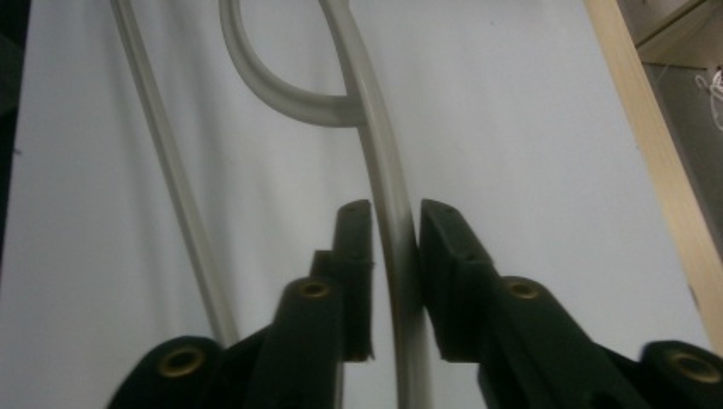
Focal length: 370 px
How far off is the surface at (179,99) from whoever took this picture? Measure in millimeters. 240 millimetres
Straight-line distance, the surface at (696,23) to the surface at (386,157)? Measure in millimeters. 1976 millimetres
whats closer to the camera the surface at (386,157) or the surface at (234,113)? the surface at (386,157)
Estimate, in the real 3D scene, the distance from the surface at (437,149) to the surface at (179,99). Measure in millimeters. 187 millimetres
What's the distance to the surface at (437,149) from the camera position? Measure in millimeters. 292 millimetres
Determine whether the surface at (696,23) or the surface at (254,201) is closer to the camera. the surface at (254,201)
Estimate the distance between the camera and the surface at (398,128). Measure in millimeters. 286 millimetres
